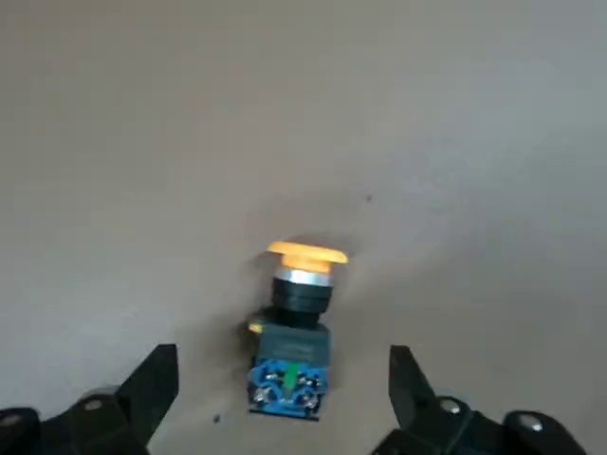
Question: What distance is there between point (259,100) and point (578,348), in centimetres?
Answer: 22.4 centimetres

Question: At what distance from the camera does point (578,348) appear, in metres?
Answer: 0.203 metres

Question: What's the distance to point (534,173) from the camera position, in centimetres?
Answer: 21.2 centimetres

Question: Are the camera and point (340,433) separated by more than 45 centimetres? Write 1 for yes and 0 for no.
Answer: 0

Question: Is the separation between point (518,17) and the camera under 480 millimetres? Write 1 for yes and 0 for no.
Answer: 1

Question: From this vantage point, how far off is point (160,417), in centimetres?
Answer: 12.4 centimetres

